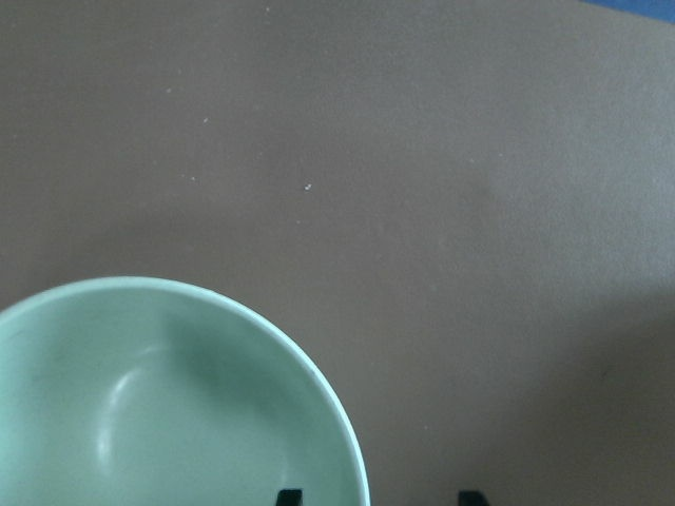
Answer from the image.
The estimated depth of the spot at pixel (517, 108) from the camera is 19.4 cm.
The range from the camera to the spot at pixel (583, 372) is 19.2 cm.
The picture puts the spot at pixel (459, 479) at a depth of 19.0 cm.
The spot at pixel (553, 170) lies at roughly 19.4 cm from the camera.
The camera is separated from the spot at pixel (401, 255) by 19.2 cm.
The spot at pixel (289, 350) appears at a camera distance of 18.8 cm.
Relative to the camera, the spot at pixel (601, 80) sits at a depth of 19.5 cm.
